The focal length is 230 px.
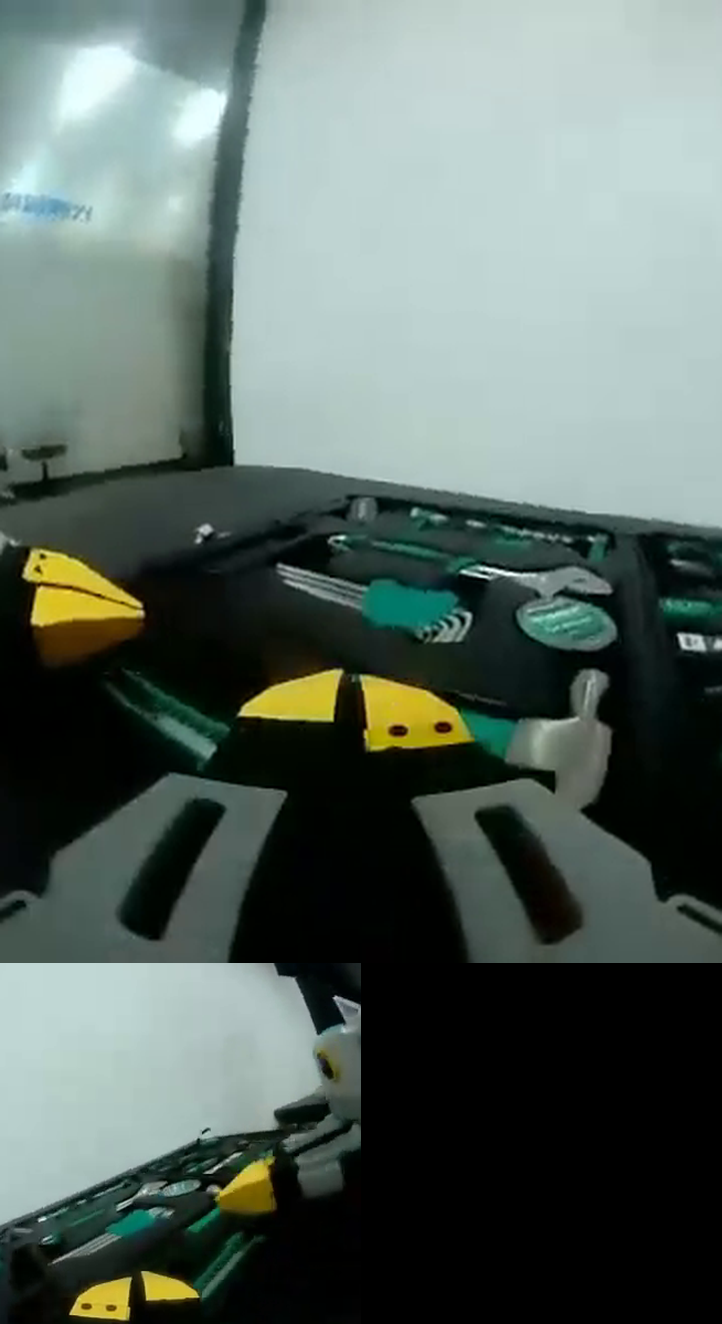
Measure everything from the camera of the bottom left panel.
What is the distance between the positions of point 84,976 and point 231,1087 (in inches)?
31.31

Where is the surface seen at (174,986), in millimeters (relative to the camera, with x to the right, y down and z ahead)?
(13, -732, 914)

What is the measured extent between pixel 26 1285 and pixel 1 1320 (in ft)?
0.136

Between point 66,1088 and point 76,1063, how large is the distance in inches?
3.51

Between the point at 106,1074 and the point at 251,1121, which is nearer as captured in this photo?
the point at 106,1074

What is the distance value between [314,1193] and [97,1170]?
2.015 feet

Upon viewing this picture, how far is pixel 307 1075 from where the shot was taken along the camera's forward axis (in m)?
1.847

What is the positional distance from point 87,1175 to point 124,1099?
0.266m

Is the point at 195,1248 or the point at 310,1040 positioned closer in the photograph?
the point at 195,1248

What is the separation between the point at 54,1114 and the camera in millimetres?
571

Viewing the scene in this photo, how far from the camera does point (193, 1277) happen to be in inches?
5.26

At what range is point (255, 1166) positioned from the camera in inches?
7.05

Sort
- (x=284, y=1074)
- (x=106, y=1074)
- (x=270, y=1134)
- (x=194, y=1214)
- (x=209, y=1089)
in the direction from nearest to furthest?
(x=194, y=1214)
(x=270, y=1134)
(x=106, y=1074)
(x=209, y=1089)
(x=284, y=1074)

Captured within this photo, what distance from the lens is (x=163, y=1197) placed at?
28.9 centimetres

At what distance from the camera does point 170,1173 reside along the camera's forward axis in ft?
1.352

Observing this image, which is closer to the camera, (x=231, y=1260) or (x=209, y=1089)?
(x=231, y=1260)

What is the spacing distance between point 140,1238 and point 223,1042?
109.7 centimetres

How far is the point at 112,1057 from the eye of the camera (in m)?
0.703

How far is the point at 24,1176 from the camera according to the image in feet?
1.653

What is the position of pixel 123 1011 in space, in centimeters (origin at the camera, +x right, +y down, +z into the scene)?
(-18.2, -48.4, 73.6)

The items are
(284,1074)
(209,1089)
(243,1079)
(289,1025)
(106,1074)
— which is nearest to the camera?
(106,1074)

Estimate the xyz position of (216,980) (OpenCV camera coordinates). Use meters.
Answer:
(0.265, -0.968, 1.131)

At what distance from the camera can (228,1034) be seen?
1117mm
